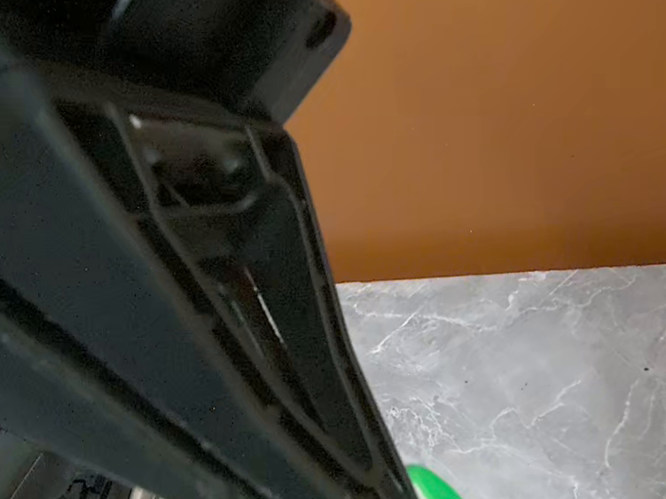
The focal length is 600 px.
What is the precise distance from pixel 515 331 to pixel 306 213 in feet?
1.466

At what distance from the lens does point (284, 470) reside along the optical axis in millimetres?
81

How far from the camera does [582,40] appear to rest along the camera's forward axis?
48.8 cm

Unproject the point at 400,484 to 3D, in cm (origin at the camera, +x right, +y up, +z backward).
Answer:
(1.1, -3.7, -9.7)

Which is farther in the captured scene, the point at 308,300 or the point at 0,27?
the point at 308,300

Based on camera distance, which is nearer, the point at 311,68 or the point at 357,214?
the point at 311,68

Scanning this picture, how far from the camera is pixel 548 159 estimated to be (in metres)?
0.549

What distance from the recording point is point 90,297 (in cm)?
7.6

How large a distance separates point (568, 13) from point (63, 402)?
19.30 inches

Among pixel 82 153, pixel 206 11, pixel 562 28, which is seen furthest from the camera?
pixel 562 28

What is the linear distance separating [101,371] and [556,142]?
1.716ft

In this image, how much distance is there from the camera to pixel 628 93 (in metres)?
0.509

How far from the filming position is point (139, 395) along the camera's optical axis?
82 millimetres

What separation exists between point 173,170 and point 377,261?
0.544m

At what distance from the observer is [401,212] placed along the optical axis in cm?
59.6

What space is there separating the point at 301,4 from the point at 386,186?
477 mm

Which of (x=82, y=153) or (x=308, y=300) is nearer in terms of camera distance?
(x=82, y=153)

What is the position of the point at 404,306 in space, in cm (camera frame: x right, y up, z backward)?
(6.9, -5.3, -57.1)

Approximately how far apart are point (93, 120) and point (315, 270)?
0.047 m

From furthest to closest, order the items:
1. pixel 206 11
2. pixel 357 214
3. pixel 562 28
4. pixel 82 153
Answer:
pixel 357 214 > pixel 562 28 > pixel 206 11 > pixel 82 153

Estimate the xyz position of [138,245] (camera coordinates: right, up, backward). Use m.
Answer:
(-0.024, 0.000, -0.074)

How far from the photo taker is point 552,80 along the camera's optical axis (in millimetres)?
509

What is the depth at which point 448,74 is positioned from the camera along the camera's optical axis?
0.514 metres
